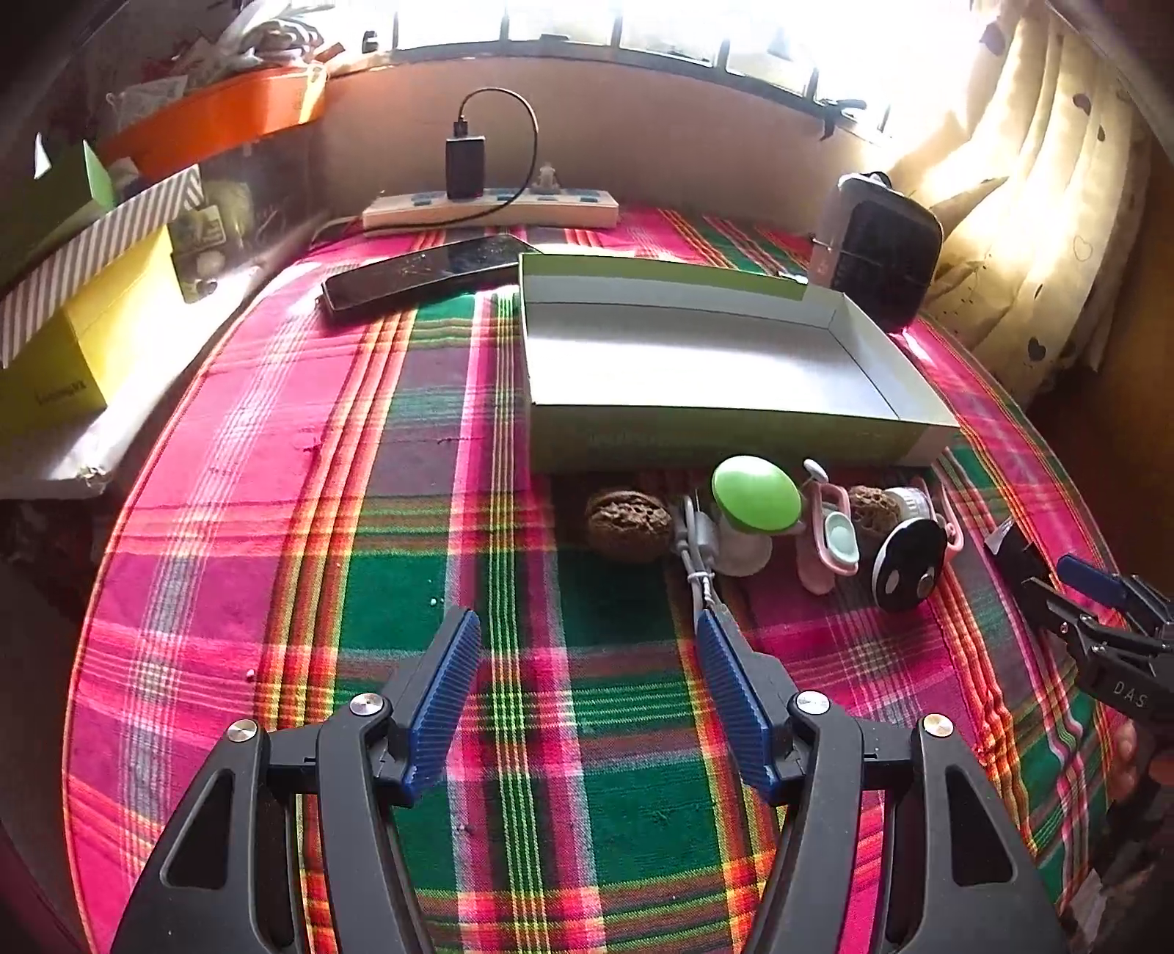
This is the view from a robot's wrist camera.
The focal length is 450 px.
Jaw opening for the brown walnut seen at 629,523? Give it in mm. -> 29 mm
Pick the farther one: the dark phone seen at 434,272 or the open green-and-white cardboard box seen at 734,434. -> the dark phone
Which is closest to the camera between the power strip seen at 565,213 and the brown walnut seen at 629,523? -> the brown walnut
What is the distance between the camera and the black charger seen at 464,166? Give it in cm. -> 34.0 cm
